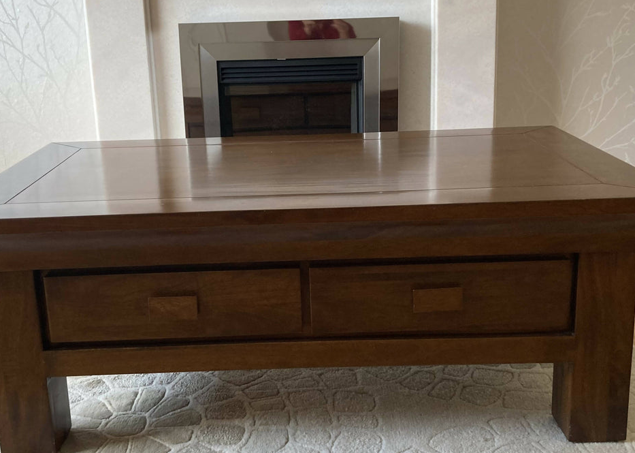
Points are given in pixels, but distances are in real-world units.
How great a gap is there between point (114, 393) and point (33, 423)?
0.95ft

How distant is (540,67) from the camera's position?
2.91 m

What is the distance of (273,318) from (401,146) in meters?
0.64

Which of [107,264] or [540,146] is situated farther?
[540,146]

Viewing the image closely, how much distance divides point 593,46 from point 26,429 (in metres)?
2.35

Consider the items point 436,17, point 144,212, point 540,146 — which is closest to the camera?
point 144,212

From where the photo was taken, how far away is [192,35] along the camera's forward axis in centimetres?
273

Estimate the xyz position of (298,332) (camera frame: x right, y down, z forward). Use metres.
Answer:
(-0.03, 0.19, 1.39)

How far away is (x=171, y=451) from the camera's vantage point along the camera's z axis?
143 centimetres

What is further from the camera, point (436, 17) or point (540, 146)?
point (436, 17)

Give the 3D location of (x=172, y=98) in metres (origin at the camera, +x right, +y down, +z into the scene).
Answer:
(-0.51, -0.45, 2.79)

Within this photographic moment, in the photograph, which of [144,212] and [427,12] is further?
[427,12]

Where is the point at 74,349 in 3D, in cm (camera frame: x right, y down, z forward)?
(-43, 22, 139)

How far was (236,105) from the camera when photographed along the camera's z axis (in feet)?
9.50

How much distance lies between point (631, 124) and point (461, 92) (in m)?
0.70

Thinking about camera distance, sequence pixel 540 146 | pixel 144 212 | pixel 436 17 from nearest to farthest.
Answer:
1. pixel 144 212
2. pixel 540 146
3. pixel 436 17

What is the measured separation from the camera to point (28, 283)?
1340 mm

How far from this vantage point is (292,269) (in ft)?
4.45

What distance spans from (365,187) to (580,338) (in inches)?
18.1

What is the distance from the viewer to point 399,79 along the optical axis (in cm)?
277

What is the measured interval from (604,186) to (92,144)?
127cm

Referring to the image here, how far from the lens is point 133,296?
137 cm

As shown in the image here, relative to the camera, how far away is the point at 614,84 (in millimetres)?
2924
